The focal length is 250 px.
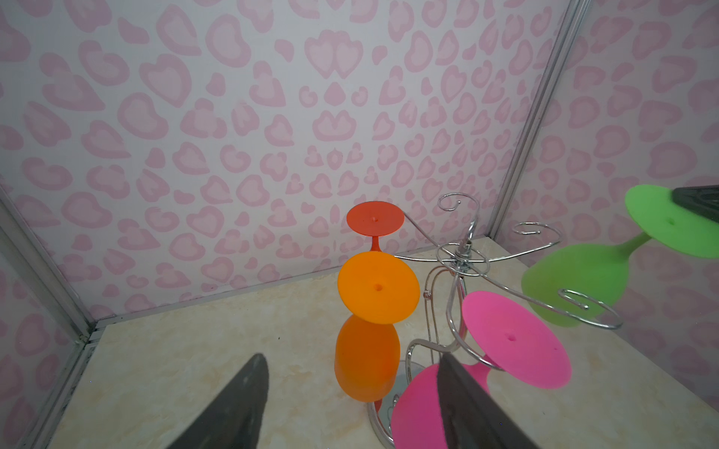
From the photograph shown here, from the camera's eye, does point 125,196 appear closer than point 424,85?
Yes

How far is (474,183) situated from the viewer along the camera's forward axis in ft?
2.633

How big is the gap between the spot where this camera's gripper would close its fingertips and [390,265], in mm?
161

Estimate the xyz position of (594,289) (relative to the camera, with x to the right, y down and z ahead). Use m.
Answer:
(0.271, 0.067, 0.278)

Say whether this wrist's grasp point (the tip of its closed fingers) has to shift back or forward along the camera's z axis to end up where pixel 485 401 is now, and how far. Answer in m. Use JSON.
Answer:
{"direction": "back", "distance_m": 0.026}

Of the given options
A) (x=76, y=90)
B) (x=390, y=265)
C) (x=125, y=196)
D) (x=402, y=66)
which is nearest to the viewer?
(x=390, y=265)

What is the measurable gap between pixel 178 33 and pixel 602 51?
0.902 meters

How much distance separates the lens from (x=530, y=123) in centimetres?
74.2

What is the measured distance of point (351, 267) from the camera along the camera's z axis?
244 mm

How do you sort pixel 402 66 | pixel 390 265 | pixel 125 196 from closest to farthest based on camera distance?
pixel 390 265, pixel 125 196, pixel 402 66

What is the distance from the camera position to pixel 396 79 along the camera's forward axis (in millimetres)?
570

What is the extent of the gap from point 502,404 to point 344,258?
0.476 m

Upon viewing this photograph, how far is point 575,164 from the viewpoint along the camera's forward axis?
2.218 ft

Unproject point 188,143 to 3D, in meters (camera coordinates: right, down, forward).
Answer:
(-0.313, -0.147, 0.487)

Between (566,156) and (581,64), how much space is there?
0.698 feet

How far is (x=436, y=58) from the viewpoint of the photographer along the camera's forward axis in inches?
22.76

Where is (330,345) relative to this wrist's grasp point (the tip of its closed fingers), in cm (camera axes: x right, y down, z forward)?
(-4.1, 19.2, 44.6)

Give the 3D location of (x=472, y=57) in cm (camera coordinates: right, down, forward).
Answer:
(29.7, -37.8, 60.5)

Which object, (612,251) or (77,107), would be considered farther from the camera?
(77,107)

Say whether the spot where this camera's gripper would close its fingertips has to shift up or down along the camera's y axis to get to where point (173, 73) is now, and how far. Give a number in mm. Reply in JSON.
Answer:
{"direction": "up", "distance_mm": 294}

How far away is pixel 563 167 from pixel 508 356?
759 mm

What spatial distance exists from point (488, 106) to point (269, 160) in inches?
23.48

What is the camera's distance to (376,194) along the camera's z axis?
27.37 inches

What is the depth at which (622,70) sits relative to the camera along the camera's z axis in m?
0.570

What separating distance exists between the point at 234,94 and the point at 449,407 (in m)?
0.550

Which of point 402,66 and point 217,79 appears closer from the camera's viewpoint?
point 217,79

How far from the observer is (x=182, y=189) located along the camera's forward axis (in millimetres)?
519
